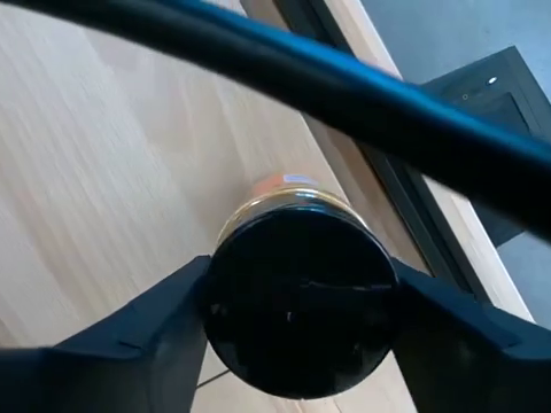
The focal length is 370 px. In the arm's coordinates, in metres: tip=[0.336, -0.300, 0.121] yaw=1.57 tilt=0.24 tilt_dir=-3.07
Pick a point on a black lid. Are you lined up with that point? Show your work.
Black lid: at (301, 282)
Spot straight below the gripper: (297, 271)
Gap right in the picture ≈ -0.001 m
Gap up in the picture ≈ 0.004 m
Picture right, in the arm's axes = (cos(yaw), sin(yaw)) = (cos(1.57), sin(1.57)) = (0.001, 1.000)
Picture up, in the arm's axes = (-sin(yaw), cos(yaw)) = (-1.000, 0.001)
Move = gap right * picture right + gap up * picture up = -0.001 * (0.001, 1.000) + 0.004 * (-1.000, 0.001) = (-0.004, -0.001) m
Goal = tip + move = (0.336, -0.300) + (-0.004, -0.001) = (0.332, -0.301) m
Distance to move = sqrt((-0.004)^2 + (-0.001)^2) = 0.004 m
Lined up (within 0.02 m)? 0.004 < 0.02, so yes
